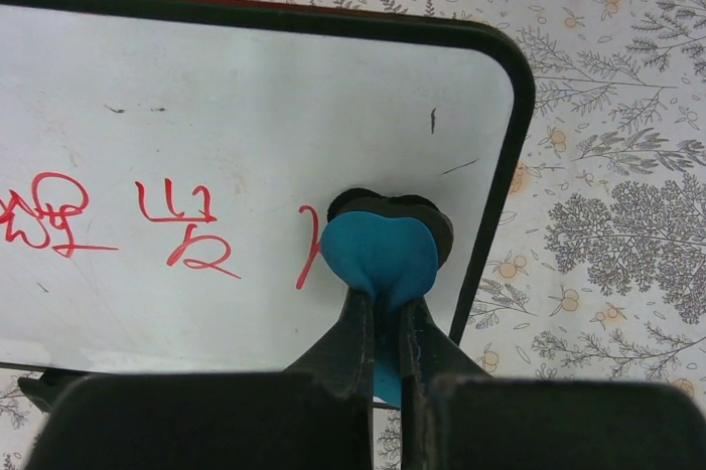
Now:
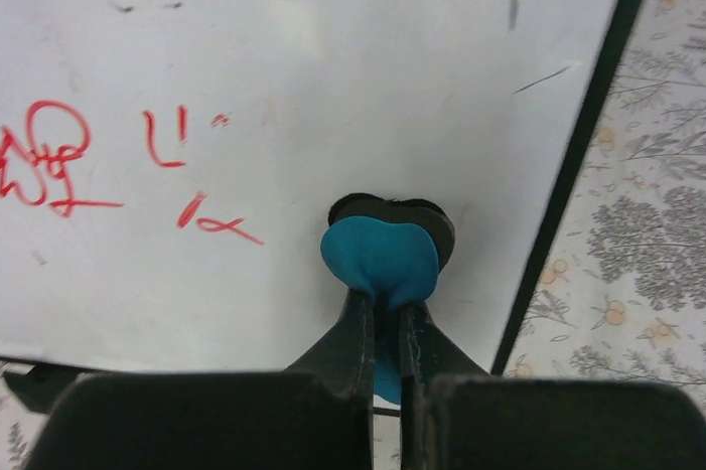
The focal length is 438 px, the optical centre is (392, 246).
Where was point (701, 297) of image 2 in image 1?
[645, 281]
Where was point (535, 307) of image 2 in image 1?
[498, 300]
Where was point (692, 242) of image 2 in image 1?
[637, 231]
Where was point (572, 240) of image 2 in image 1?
[530, 236]
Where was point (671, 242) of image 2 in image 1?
[618, 233]
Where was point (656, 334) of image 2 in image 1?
[606, 317]
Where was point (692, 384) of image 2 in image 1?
[637, 359]
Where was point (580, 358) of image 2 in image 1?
[540, 343]
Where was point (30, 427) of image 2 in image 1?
hidden
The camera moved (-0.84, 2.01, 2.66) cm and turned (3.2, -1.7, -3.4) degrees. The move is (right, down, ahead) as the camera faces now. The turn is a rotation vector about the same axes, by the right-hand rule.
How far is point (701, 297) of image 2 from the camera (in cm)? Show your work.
Same point in image 1: (645, 281)
Lens distortion: small
Corrected for the turn = (645, 281) rotated by (-3.2, 1.7, 3.4) degrees = (661, 322)
Shift in x = 661 - 701 = -40 px
Pixels from centre = 661 - 392 = 269 px
Depth = (focal length * move right - pixels from centre * move ahead) / shift = (438 * (-0.84) - 269 * 2.66) / (-40) = (-367.92 - 715.54) / (-40) = -1083.46 / (-40) = 27.1 cm
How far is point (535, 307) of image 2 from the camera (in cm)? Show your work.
Same point in image 1: (498, 300)
Lens distortion: small
Corrected for the turn = (498, 300) rotated by (-3.2, 1.7, 3.4) degrees = (509, 332)
Shift in x = 509 - 535 = -26 px
Pixels from centre = 509 - 392 = 117 px
Depth = (focal length * move right - pixels from centre * move ahead) / shift = (438 * (-0.84) - 117 * 2.66) / (-26) = (-367.92 - 311.22) / (-26) = -679.14 / (-26) = 26.1 cm
